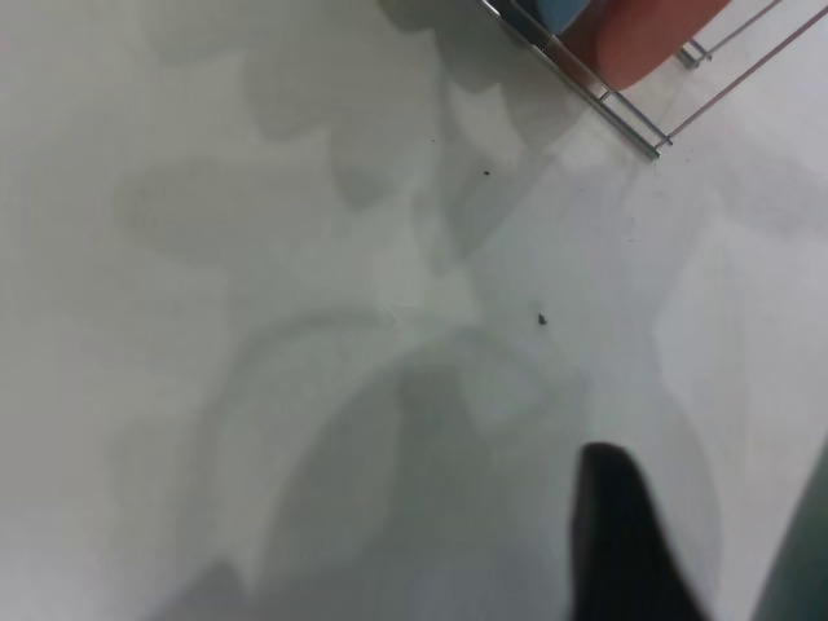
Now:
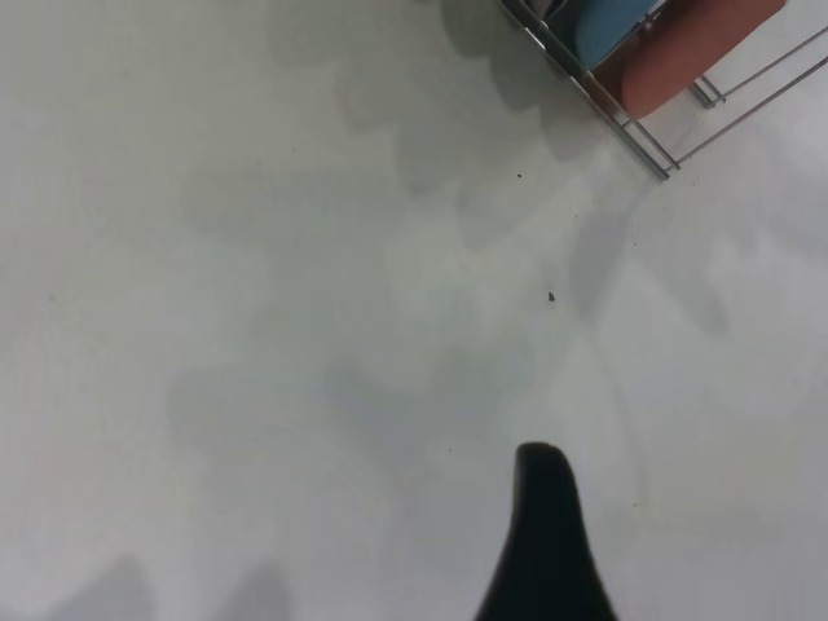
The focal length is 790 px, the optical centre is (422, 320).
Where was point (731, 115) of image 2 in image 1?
[723, 79]
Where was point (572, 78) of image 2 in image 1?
[535, 46]
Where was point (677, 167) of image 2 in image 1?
[668, 143]
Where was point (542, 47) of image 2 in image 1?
[496, 12]
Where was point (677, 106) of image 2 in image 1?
[658, 71]
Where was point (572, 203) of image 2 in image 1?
[552, 197]
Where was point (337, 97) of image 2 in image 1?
[244, 92]
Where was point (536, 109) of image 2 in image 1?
[497, 88]
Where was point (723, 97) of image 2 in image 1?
[709, 54]
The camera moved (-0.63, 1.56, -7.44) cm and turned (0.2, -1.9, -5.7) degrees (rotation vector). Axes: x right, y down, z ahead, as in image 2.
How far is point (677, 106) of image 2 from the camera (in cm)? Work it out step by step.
Match in image 1: (658, 71)
Lens distortion: small
Without the rotation = (658, 71) rotated by (-0.2, 1.9, 5.7) degrees = (710, 98)
Parallax in x = 710 - 677 = 33 px
Pixels from centre = 710 - 422 = 288 px
Depth = (focal length × move right - pixels from centre × move ahead) / parallax = (790 × (-0.63) - 288 × (-7.44)) / 33 = (-497.7 - (-2142.72)) / 33 = 1645.02 / 33 = 49.8 cm
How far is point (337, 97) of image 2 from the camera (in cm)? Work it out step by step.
Match in image 1: (244, 92)
Lens distortion: small
Without the rotation = (244, 92) rotated by (-0.2, 1.9, 5.7) degrees = (295, 81)
Parallax in x = 295 - 337 = -42 px
Pixels from centre = 295 - 422 = -127 px
Depth = (focal length × move right - pixels from centre × move ahead) / parallax = (790 × (-0.63) - (-127) × (-7.44)) / (-42) = (-497.7 - 944.88) / (-42) = -1442.58 / (-42) = 34.3 cm
